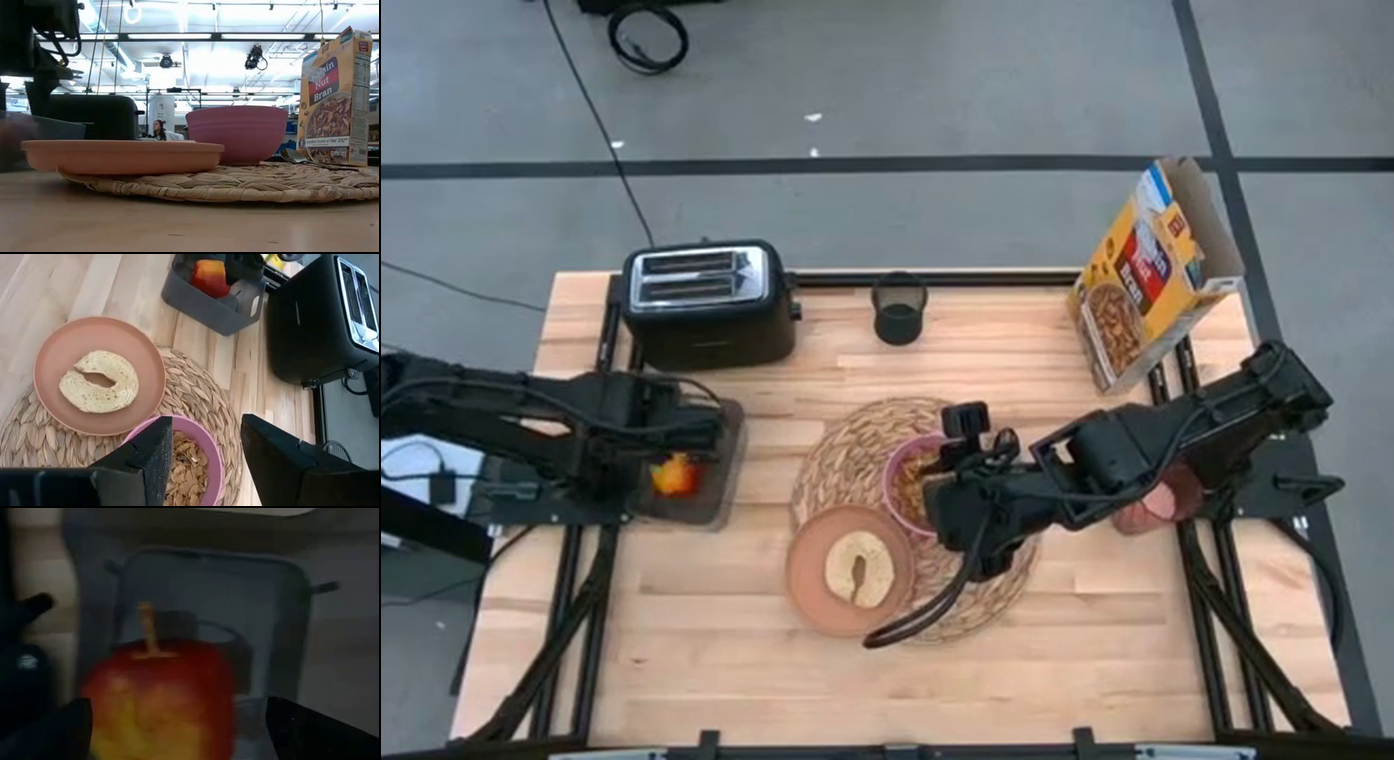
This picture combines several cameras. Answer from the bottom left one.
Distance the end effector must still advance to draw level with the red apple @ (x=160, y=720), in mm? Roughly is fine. 15 mm forward.
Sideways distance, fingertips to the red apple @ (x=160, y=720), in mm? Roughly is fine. Just about 9 mm left.
